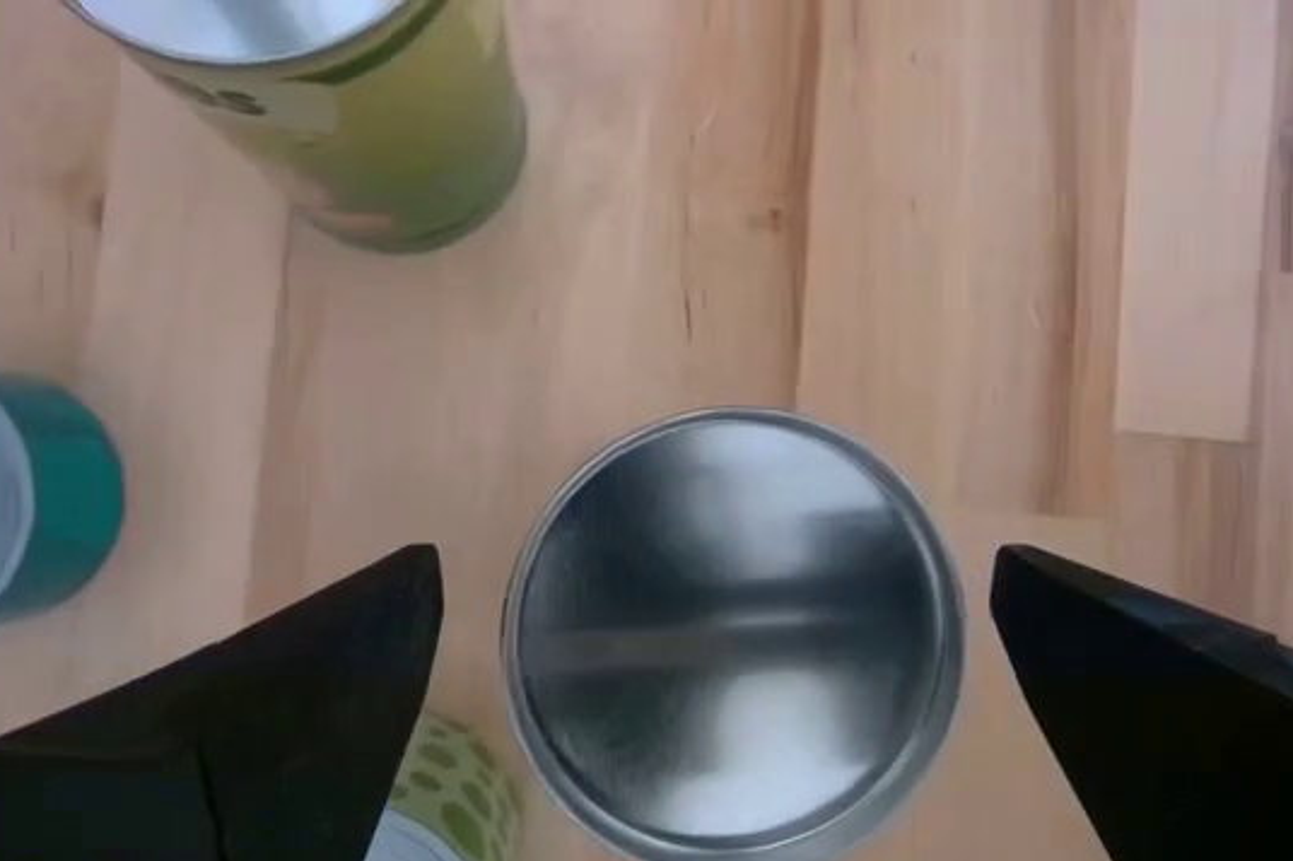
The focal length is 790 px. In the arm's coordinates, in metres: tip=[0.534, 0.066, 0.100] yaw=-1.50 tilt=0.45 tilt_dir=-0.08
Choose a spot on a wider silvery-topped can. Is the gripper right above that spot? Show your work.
Wider silvery-topped can: at (734, 623)
Where the gripper would land: (728, 571)
Gap right in the image ≈ 0.001 m
Gap up in the image ≈ -0.007 m
Image right, in the arm's axes = (cos(yaw), sin(yaw)) = (cos(-1.50), sin(-1.50)) = (0.071, -0.997)
Image up, in the arm's axes = (-sin(yaw), cos(yaw)) = (0.997, 0.071)
Move = gap right × image right + gap up × image up = 0.001 × (0.071, -0.997) + (-0.007) × (0.997, 0.071) = (-0.007, -0.001) m
New position = tip + move = (0.534, 0.066) + (-0.007, -0.001) = (0.527, 0.065) m
Length of the move = √((-0.007)² + (-0.001)²) = 0.007 m
Lined up (within 0.02 m)? 0.007 < 0.02, so yes
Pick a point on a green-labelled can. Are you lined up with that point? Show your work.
Green-labelled can: at (3, 461)
Where the gripper would land: (728, 571)
Gap right in the image ≈ -0.148 m
Gap up in the image ≈ 0.019 m
Image right, in the arm's axes = (cos(yaw), sin(yaw)) = (cos(-1.50), sin(-1.50)) = (0.071, -0.997)
Image up, in the arm's axes = (-sin(yaw), cos(yaw)) = (0.997, 0.071)
Move = gap right × image right + gap up × image up = -0.148 × (0.071, -0.997) + 0.019 × (0.997, 0.071) = (0.008, 0.149) m
New position = tip + move = (0.534, 0.066) + (0.008, 0.149) = (0.542, 0.215) m
Length of the move = √(0.008² + 0.149²) = 0.149 m
Lined up (within 0.02 m)? 0.149 ≥ 0.02, so no
